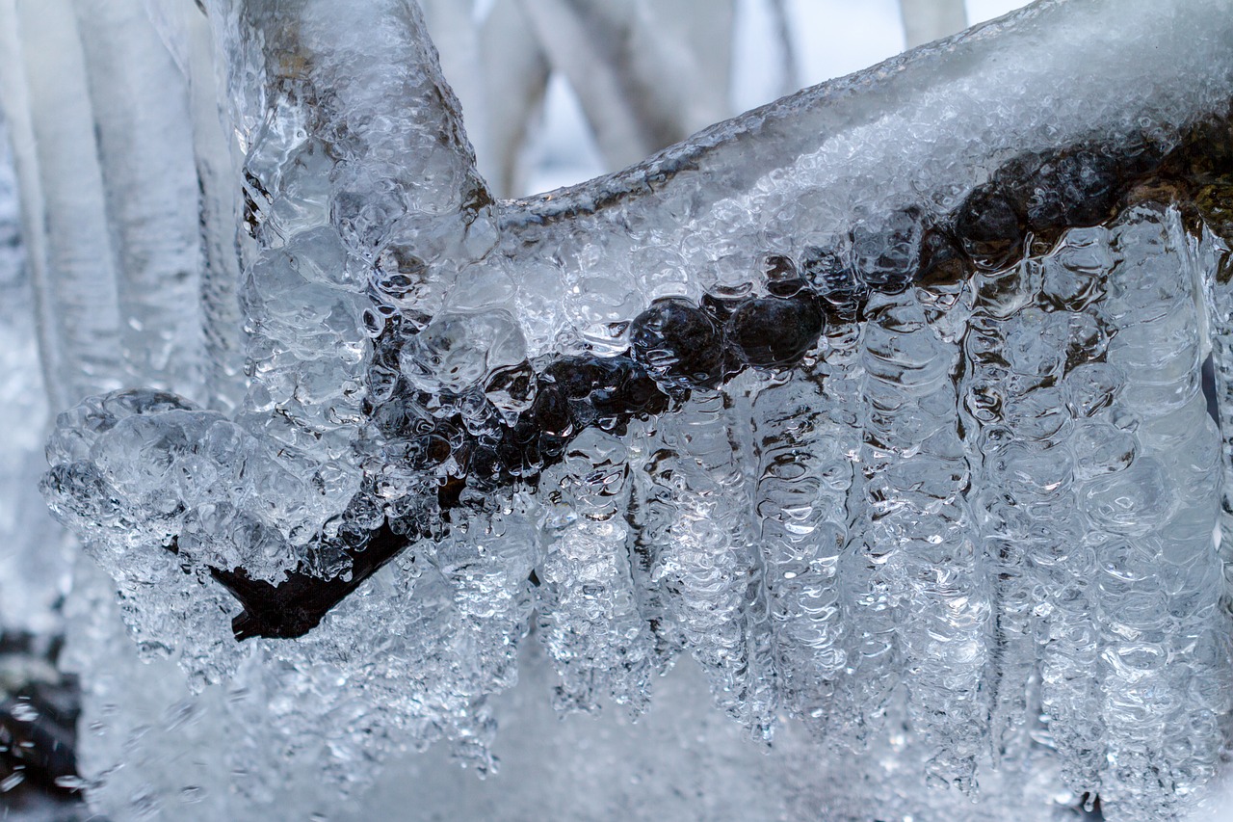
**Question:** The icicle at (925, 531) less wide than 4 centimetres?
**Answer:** yes

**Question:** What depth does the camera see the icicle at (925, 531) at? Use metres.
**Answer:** 0.336 metres

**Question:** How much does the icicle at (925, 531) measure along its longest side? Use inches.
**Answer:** 3.9 inches

